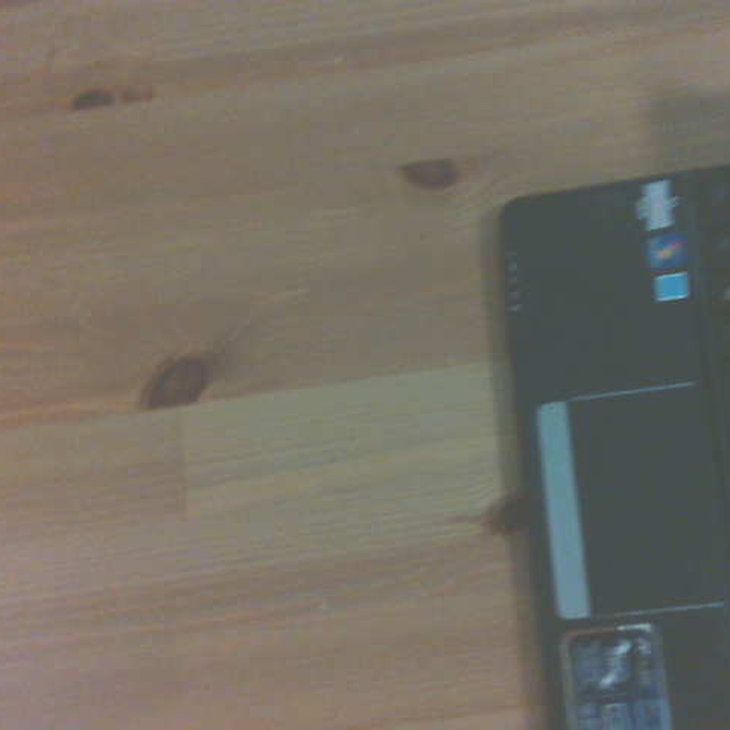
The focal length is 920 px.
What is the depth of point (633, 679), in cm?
34.9
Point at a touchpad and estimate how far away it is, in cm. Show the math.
Position in the image: (633, 501)
Opposite edges: (622, 391), (645, 611)
Size in pixels = √((645 − 622)² + (611 − 391)²) = 221 px
Physical size ≈ 8.5 cm
Depth = focal length × physical size / size in pixels = 920 × 8.5 / 221 = 35.4 cm
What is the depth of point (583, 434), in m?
0.369
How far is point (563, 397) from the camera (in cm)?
37.3
